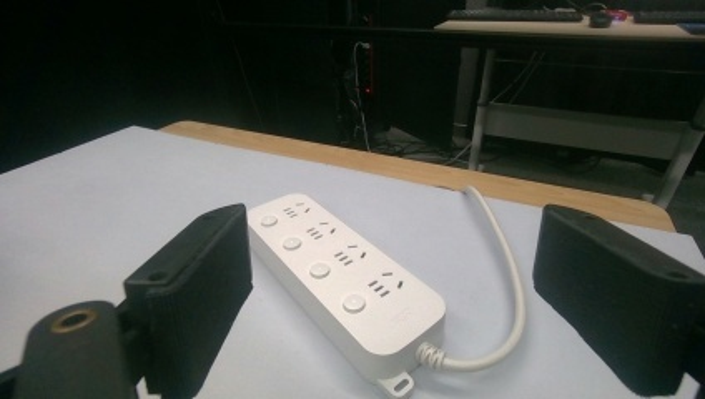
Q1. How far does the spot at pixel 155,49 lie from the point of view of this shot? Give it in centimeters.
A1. 120.3 cm.

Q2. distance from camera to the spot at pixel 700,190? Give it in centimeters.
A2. Looks like 171.4 cm.

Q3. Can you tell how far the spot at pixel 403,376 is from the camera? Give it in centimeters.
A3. Its depth is about 22.3 cm.

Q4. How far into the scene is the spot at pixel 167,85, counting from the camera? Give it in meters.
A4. Approximately 1.275 m.

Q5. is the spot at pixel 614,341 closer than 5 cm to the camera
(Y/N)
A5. N.

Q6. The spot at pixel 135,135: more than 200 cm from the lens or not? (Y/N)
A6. N.

